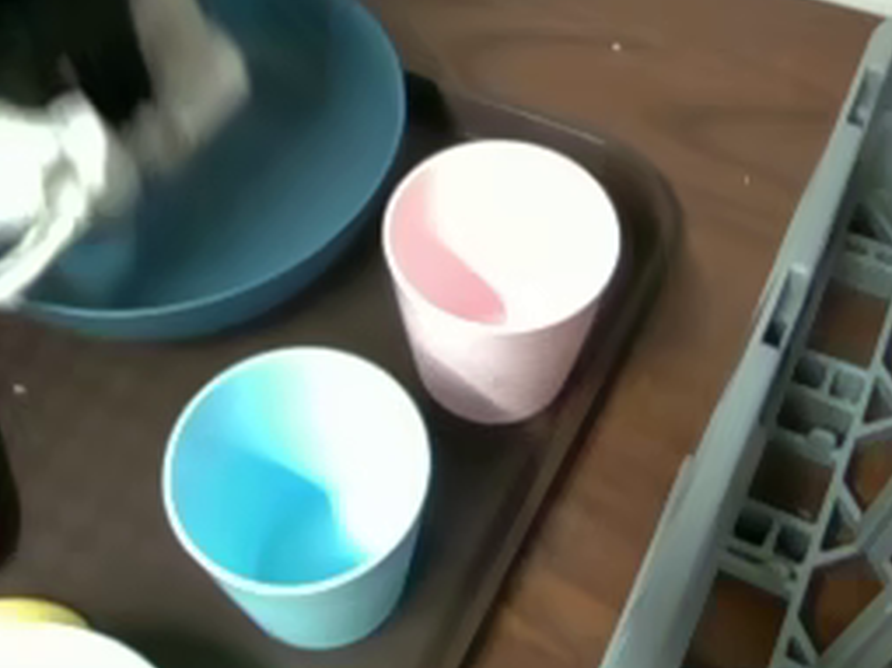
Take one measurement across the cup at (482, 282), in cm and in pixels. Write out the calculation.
Physical size ≈ 9.3 cm
Endpoints: (434, 393), (542, 146)
Apparent size = √((542 − 434)² + (393 − 146)²) = 270 px
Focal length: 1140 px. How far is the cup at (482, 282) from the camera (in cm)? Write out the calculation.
Distance from the camera = focal length × physical size / apparent size = 1140 × 9.3 / 270 = 39.3 cm
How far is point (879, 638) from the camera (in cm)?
29.9
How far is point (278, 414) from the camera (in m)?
0.353
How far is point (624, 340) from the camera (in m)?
0.438
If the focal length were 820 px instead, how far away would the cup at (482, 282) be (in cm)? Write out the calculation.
Distance from the camera = focal length × physical size / apparent size = 820 × 9.3 / 270 = 28.2 cm
